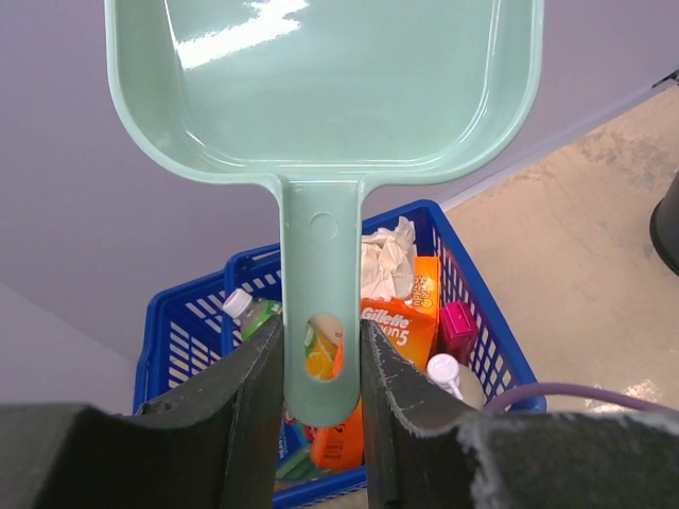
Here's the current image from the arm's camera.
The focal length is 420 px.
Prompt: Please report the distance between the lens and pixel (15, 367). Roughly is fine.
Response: 19 inches.

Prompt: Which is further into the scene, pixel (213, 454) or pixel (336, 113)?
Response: Pixel (336, 113).

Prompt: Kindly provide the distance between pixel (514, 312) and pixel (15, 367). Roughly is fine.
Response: 26 inches.

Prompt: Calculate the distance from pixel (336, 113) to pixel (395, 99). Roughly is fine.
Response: 1 inch.

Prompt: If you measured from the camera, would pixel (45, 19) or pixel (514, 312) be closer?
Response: Pixel (45, 19).

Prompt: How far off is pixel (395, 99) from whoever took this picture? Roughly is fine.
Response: 6 inches.

